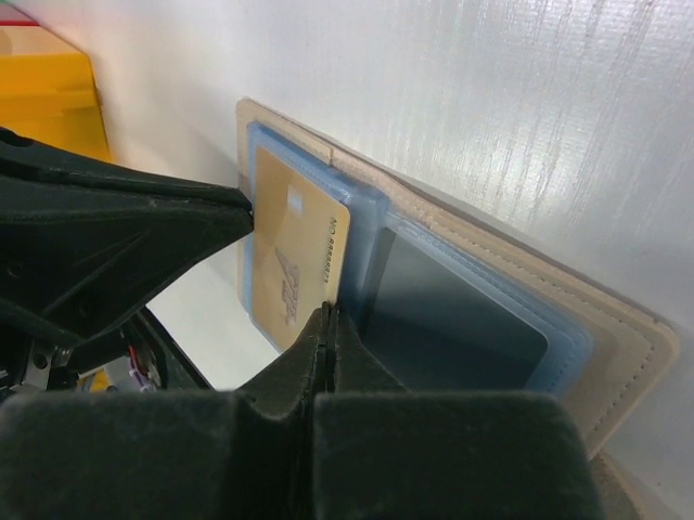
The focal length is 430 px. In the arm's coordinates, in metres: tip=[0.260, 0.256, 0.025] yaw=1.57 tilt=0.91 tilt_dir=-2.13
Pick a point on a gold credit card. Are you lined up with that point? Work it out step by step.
Gold credit card: pixel (301, 224)
Going straight down, the gripper lands at: (356, 306)
Error right in the image: about -0.015 m
Error up in the image: about 0.031 m
Image right, in the arm's axes = (cos(yaw), sin(yaw)) = (cos(1.57), sin(1.57)) = (0.001, 1.000)
Image up, in the arm's axes = (-sin(yaw), cos(yaw)) = (-1.000, 0.001)
Move = error right * image right + error up * image up = -0.015 * (0.001, 1.000) + 0.031 * (-1.000, 0.001) = (-0.031, -0.015) m
Goal = tip + move = (0.260, 0.256) + (-0.031, -0.015) = (0.229, 0.241) m
Distance to move = sqrt((-0.031)^2 + (-0.015)^2) = 0.034 m
Lined up (within 0.02 m)? 0.034 >= 0.02, so no
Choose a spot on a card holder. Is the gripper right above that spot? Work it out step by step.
Card holder: pixel (603, 381)
Going straight down, the gripper lands at: (356, 306)
Error right in the image: about 0.082 m
Error up in the image: about 0.017 m (measured in the arm's xy plane; from this camera angle, the point appears below the landing spot)
Image right, in the arm's axes = (cos(yaw), sin(yaw)) = (cos(1.57), sin(1.57)) = (0.001, 1.000)
Image up, in the arm's axes = (-sin(yaw), cos(yaw)) = (-1.000, 0.001)
Move = error right * image right + error up * image up = 0.082 * (0.001, 1.000) + 0.017 * (-1.000, 0.001) = (-0.017, 0.082) m
Goal = tip + move = (0.260, 0.256) + (-0.017, 0.082) = (0.243, 0.338) m
Distance to move = sqrt((-0.017)^2 + 0.082^2) = 0.084 m
Lined up (within 0.02 m)? 0.084 >= 0.02, so no
